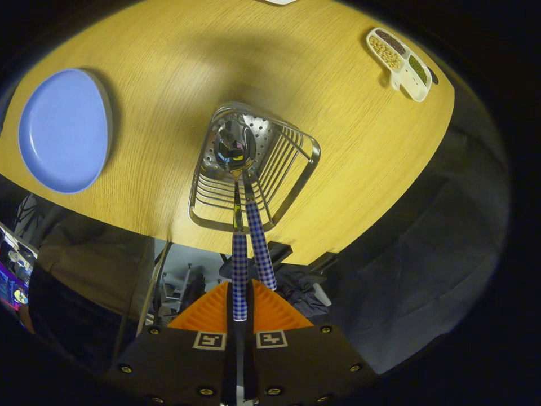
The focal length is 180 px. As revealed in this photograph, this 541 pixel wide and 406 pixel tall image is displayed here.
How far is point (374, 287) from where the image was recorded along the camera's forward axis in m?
0.63

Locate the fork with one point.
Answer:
(261, 248)

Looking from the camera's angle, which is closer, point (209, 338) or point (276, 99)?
point (209, 338)

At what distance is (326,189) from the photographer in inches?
11.31

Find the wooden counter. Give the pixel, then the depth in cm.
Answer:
(158,84), 12.8 cm

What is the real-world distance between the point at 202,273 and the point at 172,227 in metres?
1.46

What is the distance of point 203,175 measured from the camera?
8.86 inches

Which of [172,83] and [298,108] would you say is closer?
[172,83]

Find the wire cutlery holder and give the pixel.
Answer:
(257, 167)

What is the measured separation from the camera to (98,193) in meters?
0.19

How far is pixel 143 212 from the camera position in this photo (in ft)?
0.78

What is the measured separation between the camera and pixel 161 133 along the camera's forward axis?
17.0 centimetres

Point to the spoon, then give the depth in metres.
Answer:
(236, 151), 0.190 metres

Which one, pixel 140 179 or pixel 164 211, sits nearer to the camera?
pixel 140 179

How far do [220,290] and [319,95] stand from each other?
0.805 ft

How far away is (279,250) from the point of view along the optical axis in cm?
37.3

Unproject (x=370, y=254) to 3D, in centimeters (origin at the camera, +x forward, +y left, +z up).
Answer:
(70.6, -45.3, -25.0)

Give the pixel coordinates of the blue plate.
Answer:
[64,131]

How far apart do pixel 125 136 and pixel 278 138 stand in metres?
0.18

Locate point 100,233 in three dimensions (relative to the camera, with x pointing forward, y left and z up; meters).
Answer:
(0.324, 0.438, -0.089)

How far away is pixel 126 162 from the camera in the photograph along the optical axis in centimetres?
17.7

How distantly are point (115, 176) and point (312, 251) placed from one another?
42.5cm
